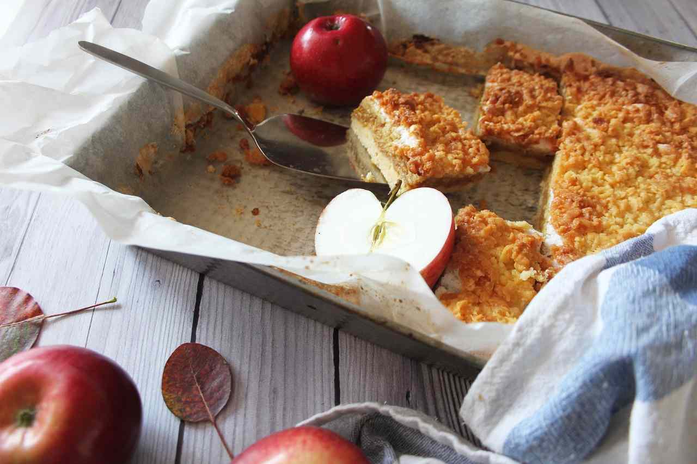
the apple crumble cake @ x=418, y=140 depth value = 46 centimetres.
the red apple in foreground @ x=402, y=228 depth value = 42 centimetres.
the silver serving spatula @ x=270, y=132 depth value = 49 centimetres.
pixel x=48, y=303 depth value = 42 centimetres.
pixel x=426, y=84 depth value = 55 centimetres.
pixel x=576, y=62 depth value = 51 centimetres.
